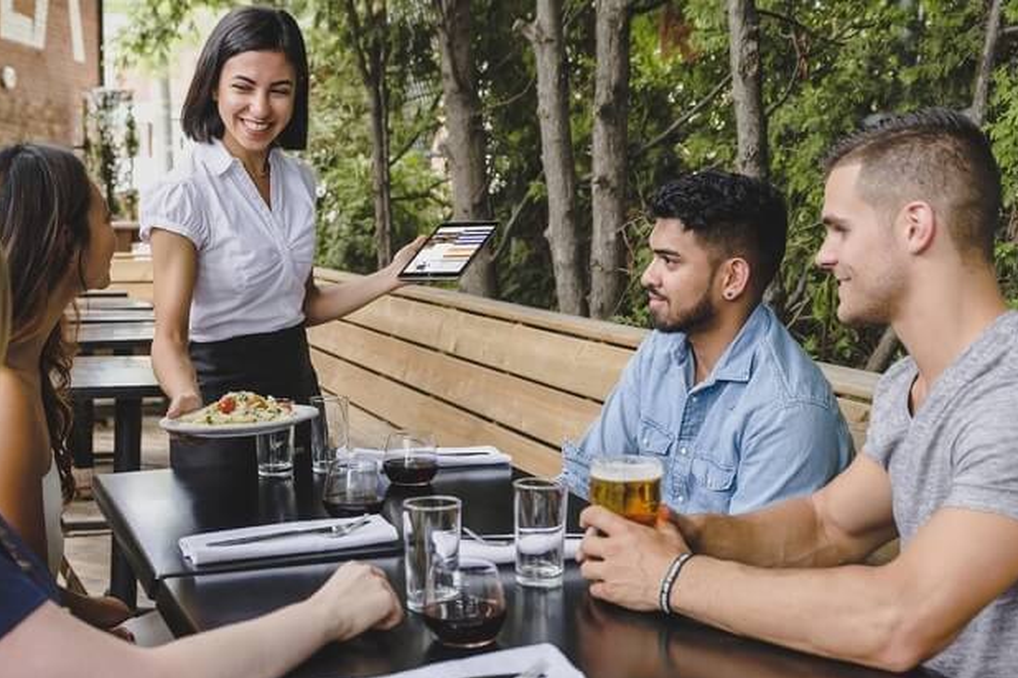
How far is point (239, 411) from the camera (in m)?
2.62
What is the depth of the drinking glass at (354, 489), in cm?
228.3
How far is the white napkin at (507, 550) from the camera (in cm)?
199.7
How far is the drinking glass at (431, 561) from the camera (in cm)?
175.2
